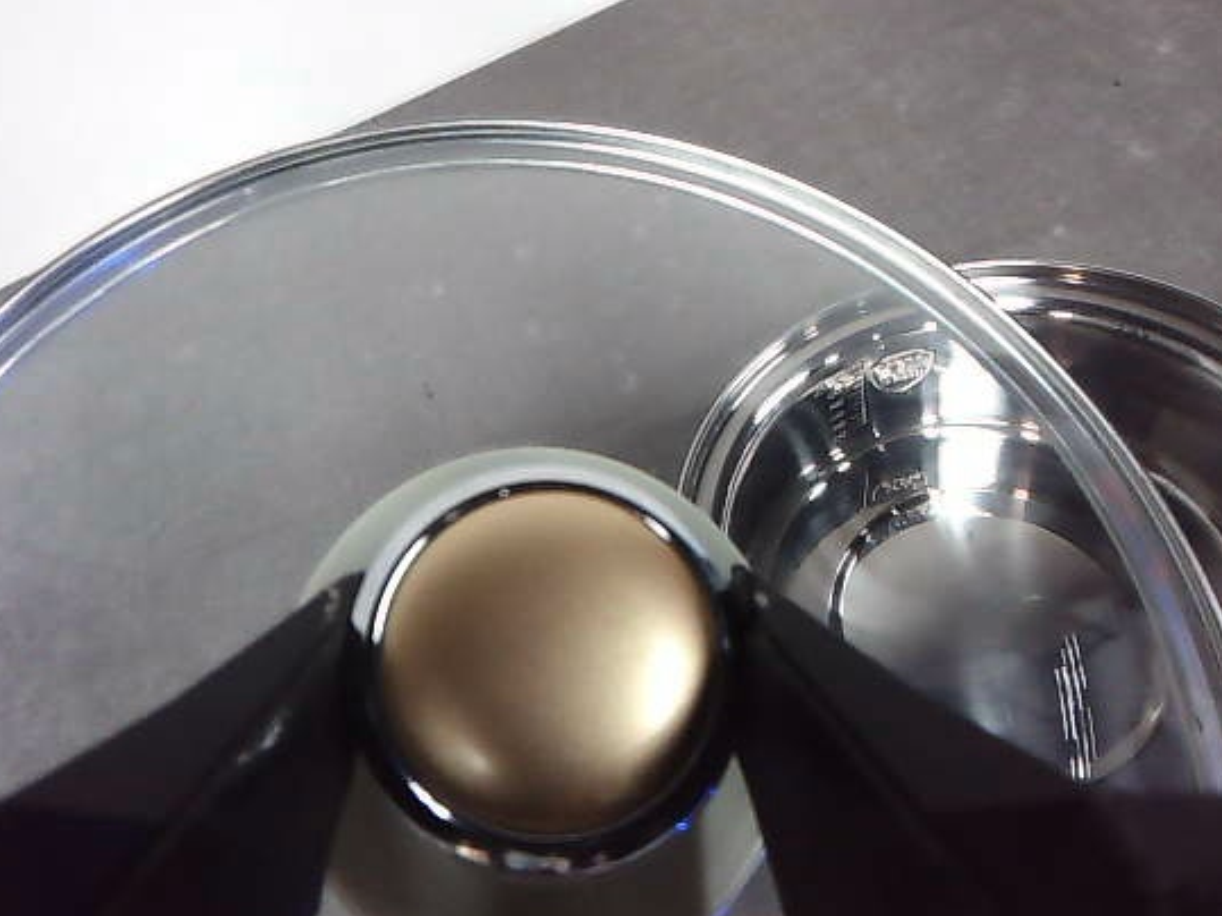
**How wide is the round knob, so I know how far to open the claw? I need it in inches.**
About 1.4 inches across.

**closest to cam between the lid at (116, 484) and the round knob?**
Closer: the round knob

